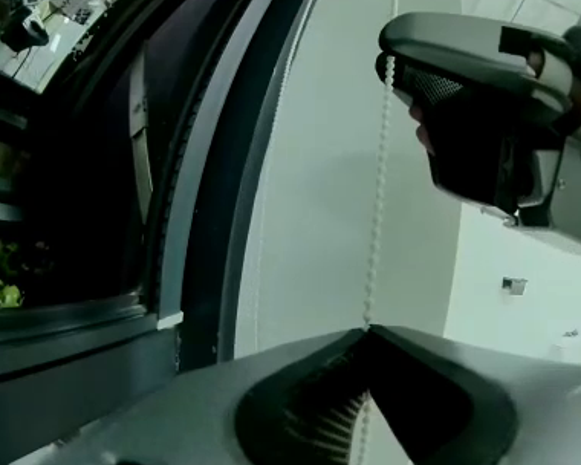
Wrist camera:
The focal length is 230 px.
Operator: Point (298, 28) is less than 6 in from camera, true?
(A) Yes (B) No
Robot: B
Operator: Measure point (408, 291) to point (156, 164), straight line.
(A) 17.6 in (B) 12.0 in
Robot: B
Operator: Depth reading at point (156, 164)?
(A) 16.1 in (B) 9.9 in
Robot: B
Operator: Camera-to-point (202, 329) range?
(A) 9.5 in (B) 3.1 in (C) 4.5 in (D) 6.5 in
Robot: A
